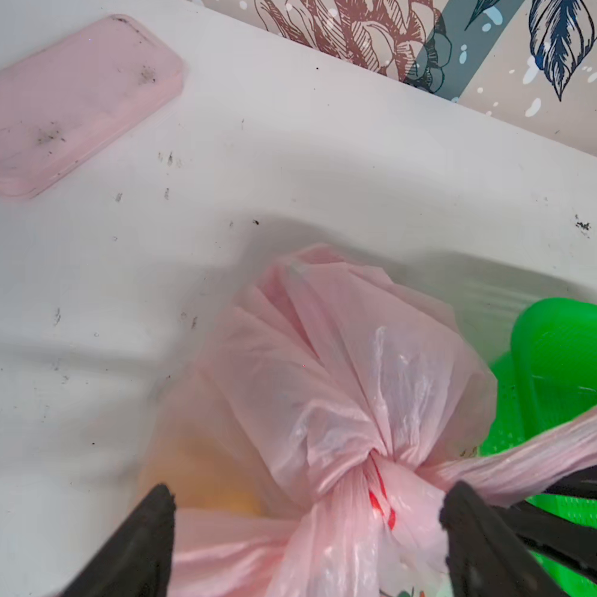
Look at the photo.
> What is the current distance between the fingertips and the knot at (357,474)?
The knot at (357,474) is 98 millimeters away.
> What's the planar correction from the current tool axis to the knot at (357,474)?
You'd move 24 millimeters to the right and 71 millimeters down.
